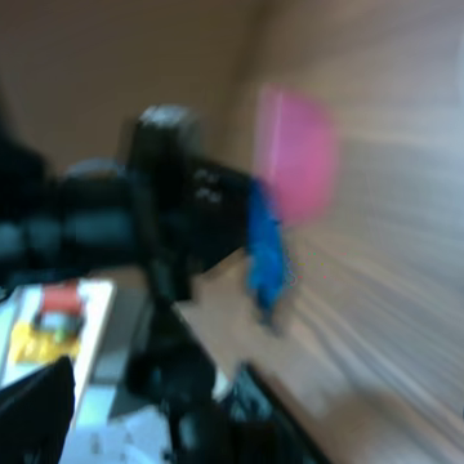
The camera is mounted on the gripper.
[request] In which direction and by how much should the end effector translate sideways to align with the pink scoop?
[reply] 0.009 meters to the right
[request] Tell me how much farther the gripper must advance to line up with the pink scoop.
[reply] 0.125 meters
